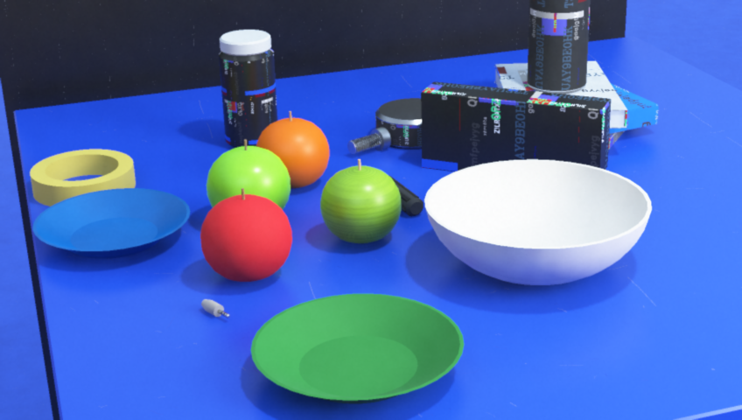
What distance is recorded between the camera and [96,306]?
1.05 metres

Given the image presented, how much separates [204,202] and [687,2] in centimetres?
472.1

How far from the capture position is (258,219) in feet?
3.44

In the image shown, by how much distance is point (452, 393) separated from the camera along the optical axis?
0.91 meters

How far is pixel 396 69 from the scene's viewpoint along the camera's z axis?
1.65 metres

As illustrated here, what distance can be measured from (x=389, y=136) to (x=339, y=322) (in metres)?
0.41

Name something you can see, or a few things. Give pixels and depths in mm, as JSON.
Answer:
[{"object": "bowl", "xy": [537, 219], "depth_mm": 1157}]

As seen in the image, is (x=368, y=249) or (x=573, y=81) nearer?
(x=368, y=249)

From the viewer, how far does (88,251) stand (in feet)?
3.62

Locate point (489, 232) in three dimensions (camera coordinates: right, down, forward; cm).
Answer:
(11.0, 2.1, 114.2)

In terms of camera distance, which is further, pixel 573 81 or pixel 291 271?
pixel 573 81

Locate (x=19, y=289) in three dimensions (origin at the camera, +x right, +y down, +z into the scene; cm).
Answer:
(-89.4, 20.2, 312.3)

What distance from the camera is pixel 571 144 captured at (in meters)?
1.25

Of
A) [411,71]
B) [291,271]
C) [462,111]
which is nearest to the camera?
[291,271]

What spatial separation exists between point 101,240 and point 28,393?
161.9 cm

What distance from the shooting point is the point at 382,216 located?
3.664 ft

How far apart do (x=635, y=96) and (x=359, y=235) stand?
0.45m

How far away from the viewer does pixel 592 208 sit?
1141mm
